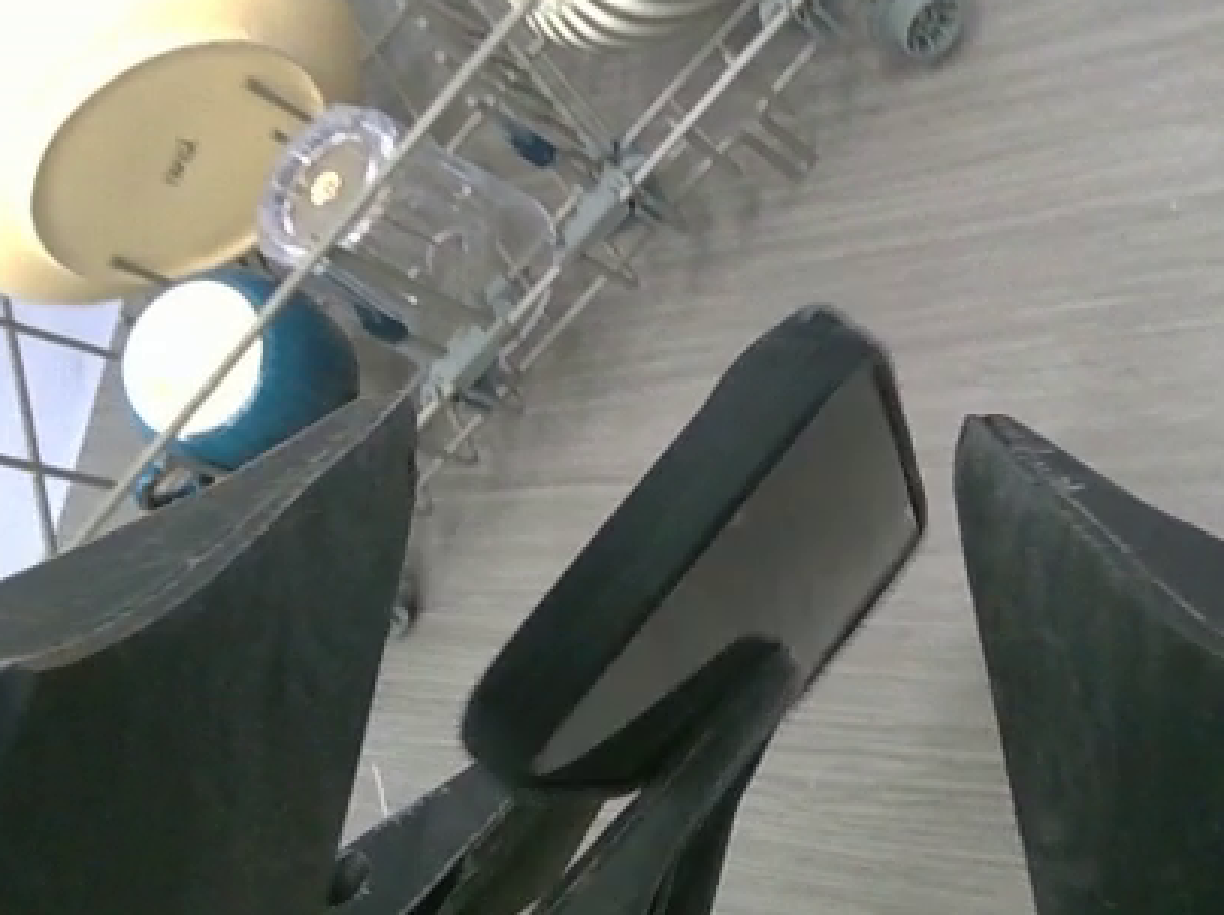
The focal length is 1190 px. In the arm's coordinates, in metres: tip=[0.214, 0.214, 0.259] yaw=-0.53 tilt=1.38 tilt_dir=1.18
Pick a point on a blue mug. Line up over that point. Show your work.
Blue mug: at (297, 372)
Where the gripper would land: (680, 446)
Gap right in the picture ≈ -0.290 m
Gap up in the picture ≈ 0.128 m
Picture right, in the arm's axes = (cos(yaw), sin(yaw)) = (cos(-0.53), sin(-0.53)) = (0.863, -0.506)
Picture up, in the arm's axes = (-sin(yaw), cos(yaw)) = (0.506, 0.863)
Move = gap right × picture right + gap up × picture up = -0.290 × (0.863, -0.506) + 0.128 × (0.506, 0.863) = (-0.186, 0.257) m
New position = tip + move = (0.214, 0.214) + (-0.186, 0.257) = (0.028, 0.471) m
Length of the move = √((-0.186)² + 0.257²) = 0.317 m
Lined up already (within 0.02 m)? 0.317 ≥ 0.02, so no
